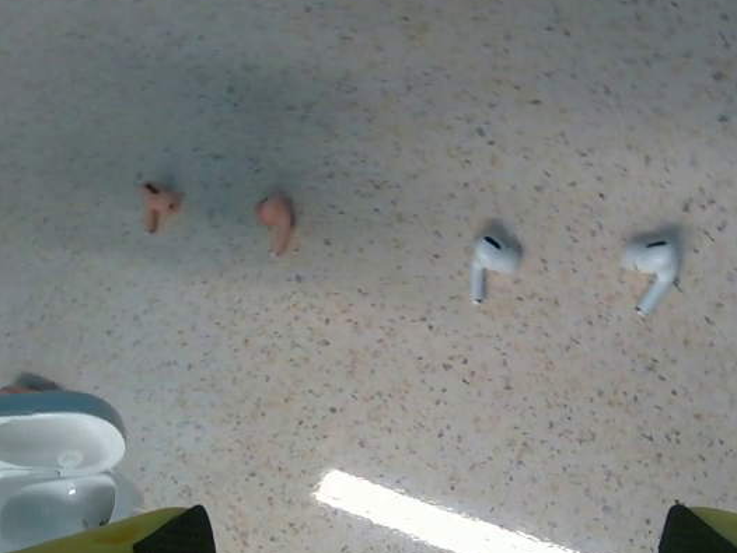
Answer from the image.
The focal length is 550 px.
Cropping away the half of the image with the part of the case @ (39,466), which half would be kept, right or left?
Right.

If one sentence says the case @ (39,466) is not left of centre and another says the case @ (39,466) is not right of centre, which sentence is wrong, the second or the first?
The first.

